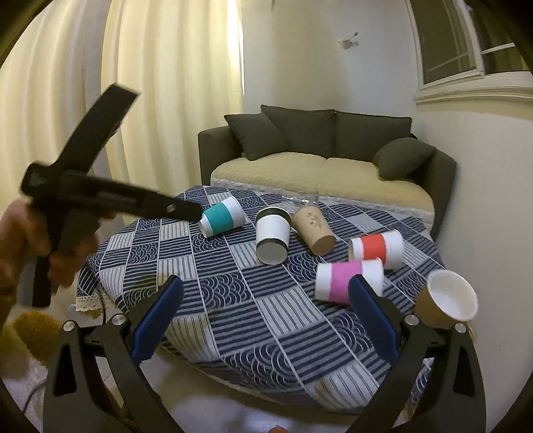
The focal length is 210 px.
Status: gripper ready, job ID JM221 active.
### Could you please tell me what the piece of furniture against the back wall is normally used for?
Sitting or lounging

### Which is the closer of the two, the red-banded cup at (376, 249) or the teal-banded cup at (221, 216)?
the red-banded cup

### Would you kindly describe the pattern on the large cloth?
It has a patchwork of dark blue and white squares, some of them striped.

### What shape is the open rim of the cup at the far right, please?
Round

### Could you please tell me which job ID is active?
JM221

